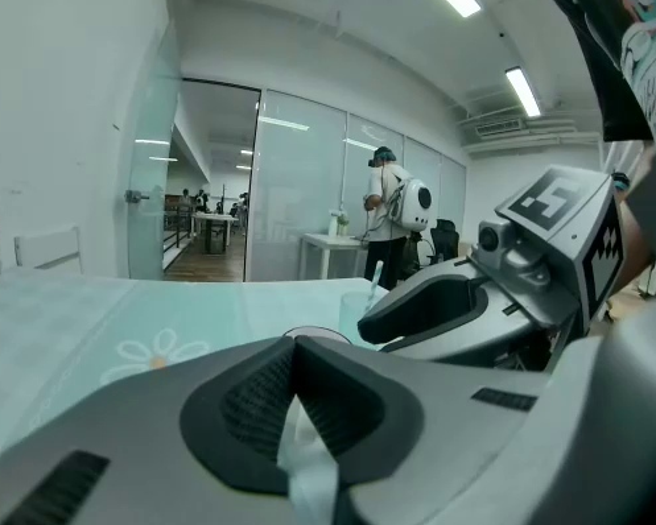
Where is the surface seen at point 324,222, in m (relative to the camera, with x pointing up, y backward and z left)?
(0.461, -2.260, 0.040)

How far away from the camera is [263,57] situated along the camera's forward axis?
138.8cm

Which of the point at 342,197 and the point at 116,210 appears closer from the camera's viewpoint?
the point at 116,210

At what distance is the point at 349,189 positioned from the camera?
2318 mm

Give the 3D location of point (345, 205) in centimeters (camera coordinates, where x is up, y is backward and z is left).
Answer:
(68.6, -234.7, -21.7)

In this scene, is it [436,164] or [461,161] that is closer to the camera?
[436,164]

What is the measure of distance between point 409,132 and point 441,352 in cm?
340.5

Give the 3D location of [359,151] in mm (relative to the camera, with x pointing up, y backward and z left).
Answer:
(1370, -2260, -430)

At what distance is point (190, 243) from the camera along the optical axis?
360.3 cm

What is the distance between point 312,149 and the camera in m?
1.96

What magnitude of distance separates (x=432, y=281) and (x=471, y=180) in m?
4.92

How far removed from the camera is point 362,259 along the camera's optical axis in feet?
8.54

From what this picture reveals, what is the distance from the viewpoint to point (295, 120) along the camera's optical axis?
1.78 m

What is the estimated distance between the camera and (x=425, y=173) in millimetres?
2967

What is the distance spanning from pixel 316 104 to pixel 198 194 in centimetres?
246.2

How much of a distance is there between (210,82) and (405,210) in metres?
2.21

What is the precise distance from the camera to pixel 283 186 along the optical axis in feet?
6.28

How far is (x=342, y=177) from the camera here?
7.316ft

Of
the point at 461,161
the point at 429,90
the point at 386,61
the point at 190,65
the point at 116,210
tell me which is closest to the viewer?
the point at 116,210

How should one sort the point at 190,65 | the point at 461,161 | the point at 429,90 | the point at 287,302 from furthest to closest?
the point at 461,161
the point at 429,90
the point at 190,65
the point at 287,302

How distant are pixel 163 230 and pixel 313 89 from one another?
2.21 metres

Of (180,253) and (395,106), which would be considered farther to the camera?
(180,253)

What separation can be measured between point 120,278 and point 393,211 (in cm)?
171.1
